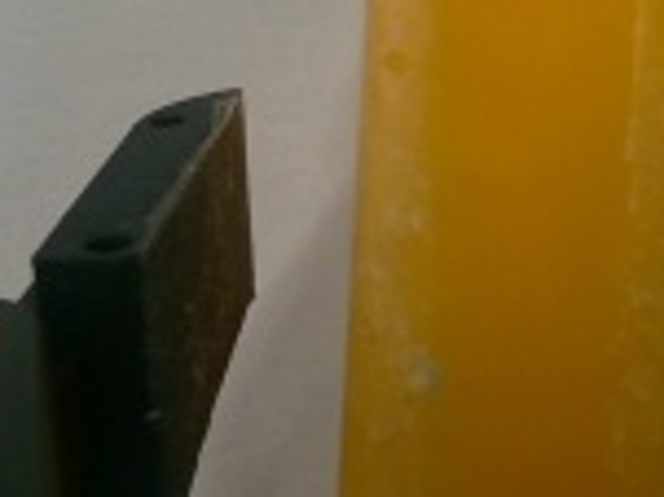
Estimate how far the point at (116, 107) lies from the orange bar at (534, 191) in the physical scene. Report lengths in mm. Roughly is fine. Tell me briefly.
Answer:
I'd say 86 mm.
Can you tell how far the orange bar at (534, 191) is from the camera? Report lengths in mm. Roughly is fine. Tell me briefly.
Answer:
Its depth is about 79 mm.
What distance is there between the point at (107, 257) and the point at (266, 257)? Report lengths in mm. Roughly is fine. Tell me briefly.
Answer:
68 mm
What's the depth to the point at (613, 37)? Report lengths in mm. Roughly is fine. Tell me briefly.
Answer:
Estimated at 80 mm.
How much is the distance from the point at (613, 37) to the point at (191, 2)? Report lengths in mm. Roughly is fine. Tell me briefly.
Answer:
Around 84 mm.
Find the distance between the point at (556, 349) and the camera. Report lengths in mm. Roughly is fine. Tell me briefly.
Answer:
It's roughly 76 mm from the lens.
